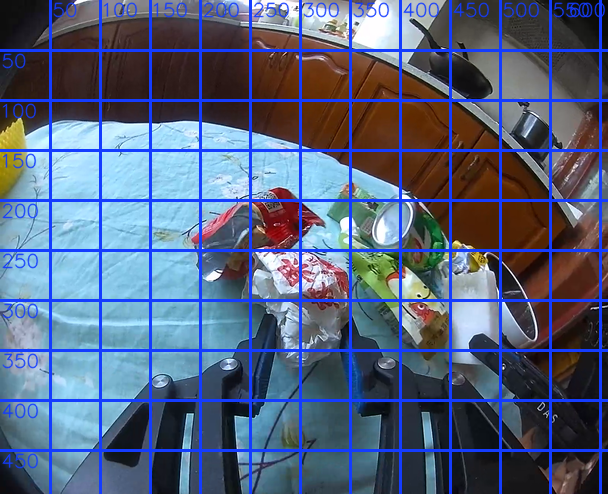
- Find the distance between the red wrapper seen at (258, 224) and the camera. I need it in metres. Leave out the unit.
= 0.133
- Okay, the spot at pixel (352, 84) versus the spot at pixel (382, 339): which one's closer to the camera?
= spot at pixel (382, 339)
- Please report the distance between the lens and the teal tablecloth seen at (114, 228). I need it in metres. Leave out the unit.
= 0.156
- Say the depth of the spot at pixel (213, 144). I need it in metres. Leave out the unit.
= 0.286
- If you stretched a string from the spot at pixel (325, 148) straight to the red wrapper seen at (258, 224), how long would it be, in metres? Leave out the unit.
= 0.888
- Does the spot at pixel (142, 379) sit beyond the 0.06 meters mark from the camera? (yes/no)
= yes
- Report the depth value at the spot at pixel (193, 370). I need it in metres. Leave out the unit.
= 0.124
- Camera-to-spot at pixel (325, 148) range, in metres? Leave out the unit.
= 0.902
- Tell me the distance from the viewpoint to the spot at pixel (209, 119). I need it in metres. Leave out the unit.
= 1.204
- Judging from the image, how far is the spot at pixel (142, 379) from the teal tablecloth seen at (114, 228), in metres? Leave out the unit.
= 0.131
